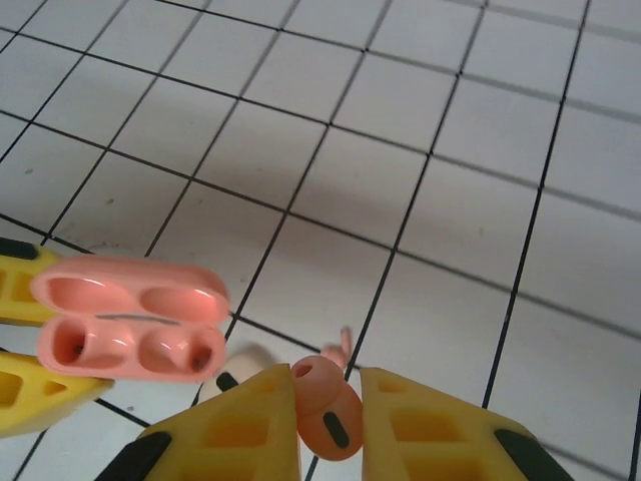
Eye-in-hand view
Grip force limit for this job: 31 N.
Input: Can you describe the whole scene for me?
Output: A yellow gripper at the bottom of the view holds a small salmon-pink earbud over a white surface marked with a grid of dark lines. To the left, other yellow jaws hold an open pink case with hollows inside. Another pink piece and a pale rounded object lie close to the gripper.
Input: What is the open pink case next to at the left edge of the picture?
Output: Yellow gripper jaws
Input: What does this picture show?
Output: It shows yellow gripper jaws handling a small pink earbud and an open pink case above a white surface with a dark grid.
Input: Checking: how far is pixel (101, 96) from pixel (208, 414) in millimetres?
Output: 451
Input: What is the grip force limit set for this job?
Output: The grip force limit is 31 N.
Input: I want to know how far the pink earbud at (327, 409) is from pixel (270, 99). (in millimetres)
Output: 370
